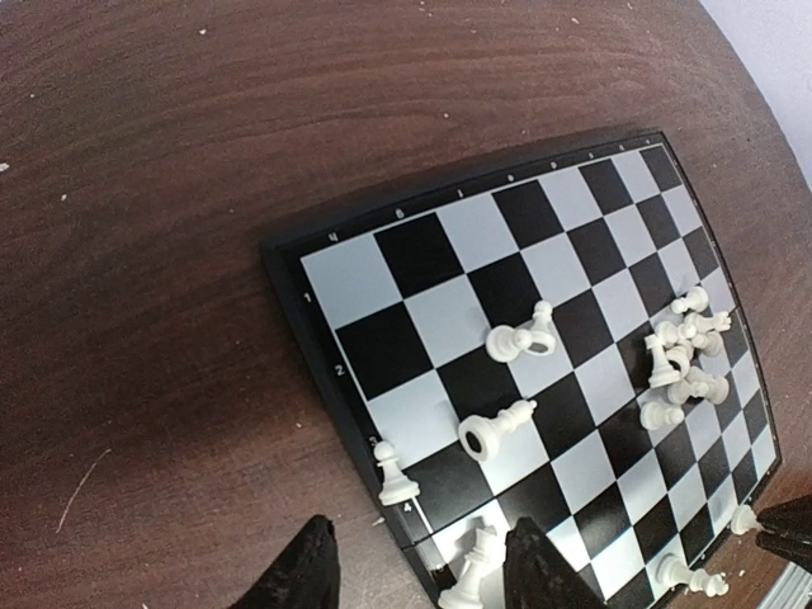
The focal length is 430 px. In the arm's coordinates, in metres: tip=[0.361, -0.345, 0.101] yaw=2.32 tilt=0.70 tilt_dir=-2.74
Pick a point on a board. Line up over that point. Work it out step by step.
Board: at (396, 286)
Spot straight below the gripper: (372, 488)
Error right in the picture ≈ 0.008 m
Error up in the picture ≈ 0.084 m
Picture right, in the arm's axes = (cos(yaw), sin(yaw)) = (cos(2.32), sin(2.32)) = (-0.681, 0.732)
Picture up, in the arm's axes = (-sin(yaw), cos(yaw)) = (-0.732, -0.681)
Move = error right * picture right + error up * picture up = 0.008 * (-0.681, 0.732) + 0.084 * (-0.732, -0.681) = (-0.067, -0.051) m
New position = tip + move = (0.361, -0.345) + (-0.067, -0.051) = (0.294, -0.396) m
Length of the move = sqrt((-0.067)^2 + (-0.051)^2) = 0.084 m
Already lined up (within 0.02 m)? 0.084 >= 0.02, so no
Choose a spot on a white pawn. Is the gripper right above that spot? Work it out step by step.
White pawn: at (399, 489)
Spot straight below the gripper: (372, 488)
Error right in the picture ≈ 0.008 m
Error up in the picture ≈ 0.002 m
Picture right, in the arm's axes = (cos(yaw), sin(yaw)) = (cos(2.32), sin(2.32)) = (-0.681, 0.732)
Picture up, in the arm's axes = (-sin(yaw), cos(yaw)) = (-0.732, -0.681)
Move = error right * picture right + error up * picture up = 0.008 * (-0.681, 0.732) + 0.002 * (-0.732, -0.681) = (-0.007, 0.004) m
New position = tip + move = (0.361, -0.345) + (-0.007, 0.004) = (0.354, -0.341) m
Length of the move = sqrt((-0.007)^2 + 0.004^2) = 0.008 m
Lined up (within 0.02 m)? 0.008 < 0.02, so yes
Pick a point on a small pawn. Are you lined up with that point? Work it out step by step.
Small pawn: at (694, 301)
Spot straight below the gripper: (372, 488)
Error right in the picture ≈ 0.186 m
Error up in the picture ≈ 0.090 m
Picture right, in the arm's axes = (cos(yaw), sin(yaw)) = (cos(2.32), sin(2.32)) = (-0.681, 0.732)
Picture up, in the arm's axes = (-sin(yaw), cos(yaw)) = (-0.732, -0.681)
Move = error right * picture right + error up * picture up = 0.186 * (-0.681, 0.732) + 0.090 * (-0.732, -0.681) = (-0.193, 0.075) m
New position = tip + move = (0.361, -0.345) + (-0.193, 0.075) = (0.168, -0.270) m
Length of the move = sqrt((-0.193)^2 + 0.075^2) = 0.207 m
Lined up (within 0.02 m)? 0.207 >= 0.02, so no
